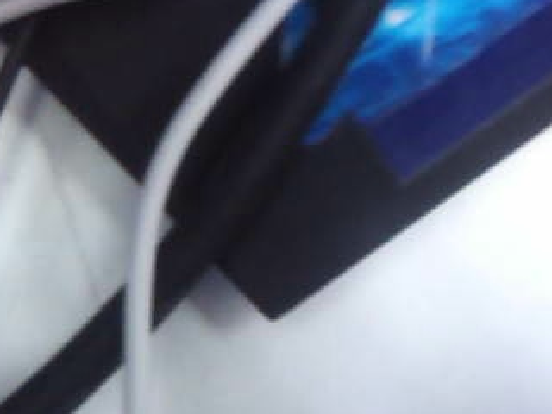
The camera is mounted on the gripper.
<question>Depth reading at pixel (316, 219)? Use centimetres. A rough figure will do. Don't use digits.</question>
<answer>Twelve centimetres.</answer>
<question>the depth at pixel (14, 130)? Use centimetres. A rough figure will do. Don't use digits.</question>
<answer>Thirteen centimetres.</answer>
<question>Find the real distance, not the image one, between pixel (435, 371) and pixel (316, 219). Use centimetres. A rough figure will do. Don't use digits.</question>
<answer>Three centimetres.</answer>
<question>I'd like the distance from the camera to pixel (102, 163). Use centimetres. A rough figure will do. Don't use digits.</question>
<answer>Thirteen centimetres.</answer>
